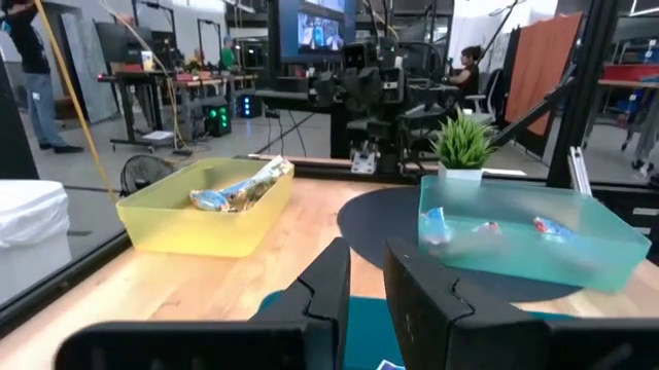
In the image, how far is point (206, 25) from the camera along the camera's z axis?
5.107 m

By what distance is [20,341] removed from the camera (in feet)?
1.001

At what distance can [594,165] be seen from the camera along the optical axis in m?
3.360

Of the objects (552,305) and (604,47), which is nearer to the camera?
(552,305)

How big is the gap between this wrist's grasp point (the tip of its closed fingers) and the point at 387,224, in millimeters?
447

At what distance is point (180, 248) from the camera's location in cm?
44.3

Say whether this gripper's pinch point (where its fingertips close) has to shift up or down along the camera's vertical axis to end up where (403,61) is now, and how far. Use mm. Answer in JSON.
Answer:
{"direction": "up", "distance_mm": 276}

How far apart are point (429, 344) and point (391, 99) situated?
1.759 feet

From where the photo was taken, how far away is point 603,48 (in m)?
0.609

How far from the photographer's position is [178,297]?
369mm

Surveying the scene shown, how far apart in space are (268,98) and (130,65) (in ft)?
11.300

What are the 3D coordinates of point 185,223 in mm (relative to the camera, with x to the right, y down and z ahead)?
(-187, 45, 424)

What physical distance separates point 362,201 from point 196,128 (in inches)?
182.42

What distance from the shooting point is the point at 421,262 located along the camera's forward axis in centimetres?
8.4

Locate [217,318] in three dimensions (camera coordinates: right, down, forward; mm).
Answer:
(-118, 134, 342)

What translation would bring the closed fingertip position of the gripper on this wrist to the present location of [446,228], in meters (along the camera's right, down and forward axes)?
(0.134, 0.032, 0.311)

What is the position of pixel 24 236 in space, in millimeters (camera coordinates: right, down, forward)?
(-1096, 173, 1173)

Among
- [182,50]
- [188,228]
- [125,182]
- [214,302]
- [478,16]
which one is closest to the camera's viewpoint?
[214,302]

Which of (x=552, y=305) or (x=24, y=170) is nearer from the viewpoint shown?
(x=552, y=305)

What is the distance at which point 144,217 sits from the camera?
0.426m

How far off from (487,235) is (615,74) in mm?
5528

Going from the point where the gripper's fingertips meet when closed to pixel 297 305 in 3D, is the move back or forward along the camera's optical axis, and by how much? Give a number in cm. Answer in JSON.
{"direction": "back", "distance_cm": 4.7}

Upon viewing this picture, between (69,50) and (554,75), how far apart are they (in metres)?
6.298

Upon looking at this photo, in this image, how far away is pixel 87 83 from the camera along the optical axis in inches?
184.60

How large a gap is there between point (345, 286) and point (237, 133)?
16.915ft

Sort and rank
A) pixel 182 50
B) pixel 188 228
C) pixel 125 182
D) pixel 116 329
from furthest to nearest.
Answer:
pixel 182 50 → pixel 125 182 → pixel 188 228 → pixel 116 329

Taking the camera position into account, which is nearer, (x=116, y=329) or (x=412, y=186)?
(x=116, y=329)
